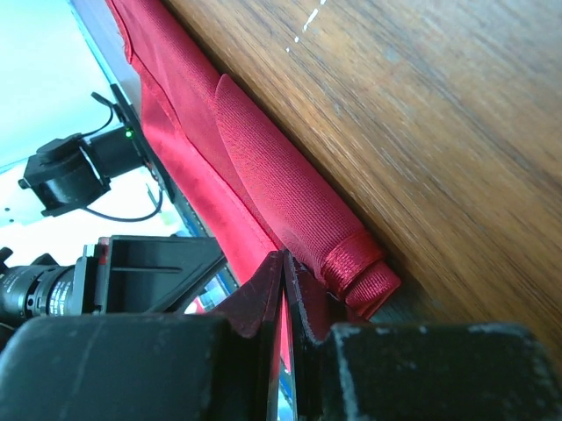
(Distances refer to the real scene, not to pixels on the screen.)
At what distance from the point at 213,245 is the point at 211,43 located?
14.5cm

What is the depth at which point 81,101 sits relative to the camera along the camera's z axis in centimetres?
72.7

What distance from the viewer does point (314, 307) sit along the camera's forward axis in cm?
8.5

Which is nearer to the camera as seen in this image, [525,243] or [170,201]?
[525,243]

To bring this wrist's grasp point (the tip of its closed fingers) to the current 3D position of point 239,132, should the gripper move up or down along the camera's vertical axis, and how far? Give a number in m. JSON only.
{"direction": "up", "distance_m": 0.044}

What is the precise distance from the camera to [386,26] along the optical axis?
56mm

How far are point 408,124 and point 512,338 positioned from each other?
0.133 feet

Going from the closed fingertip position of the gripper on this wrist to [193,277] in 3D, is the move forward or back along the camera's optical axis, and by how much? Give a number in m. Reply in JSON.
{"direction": "forward", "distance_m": 0.091}

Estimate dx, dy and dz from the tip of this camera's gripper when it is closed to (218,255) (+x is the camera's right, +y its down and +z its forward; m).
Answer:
(-0.047, 0.010, 0.091)

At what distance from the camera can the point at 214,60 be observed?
0.129 m

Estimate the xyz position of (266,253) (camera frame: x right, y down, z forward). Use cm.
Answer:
(-1.0, 1.9, 16.9)

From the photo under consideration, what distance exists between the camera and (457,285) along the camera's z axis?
71 mm

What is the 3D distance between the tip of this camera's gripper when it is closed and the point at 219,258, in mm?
103

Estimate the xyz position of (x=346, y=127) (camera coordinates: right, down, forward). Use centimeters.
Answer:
(1.3, -2.0, 7.8)

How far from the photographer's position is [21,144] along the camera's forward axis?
2.353ft

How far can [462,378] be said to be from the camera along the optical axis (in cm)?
3.0

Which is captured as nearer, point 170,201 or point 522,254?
point 522,254

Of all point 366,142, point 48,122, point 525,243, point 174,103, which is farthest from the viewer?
point 48,122

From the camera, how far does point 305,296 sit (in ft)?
0.306

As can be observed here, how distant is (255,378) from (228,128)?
0.079 meters

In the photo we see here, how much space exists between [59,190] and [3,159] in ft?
1.366

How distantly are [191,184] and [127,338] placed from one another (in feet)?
0.674

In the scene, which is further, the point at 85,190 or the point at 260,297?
the point at 85,190

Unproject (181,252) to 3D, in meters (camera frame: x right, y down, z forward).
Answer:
(-0.075, 0.026, 0.244)

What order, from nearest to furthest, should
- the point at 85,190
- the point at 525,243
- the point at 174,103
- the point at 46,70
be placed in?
the point at 525,243
the point at 174,103
the point at 85,190
the point at 46,70

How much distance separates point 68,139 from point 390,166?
19.18 inches

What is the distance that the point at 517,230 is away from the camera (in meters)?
0.053
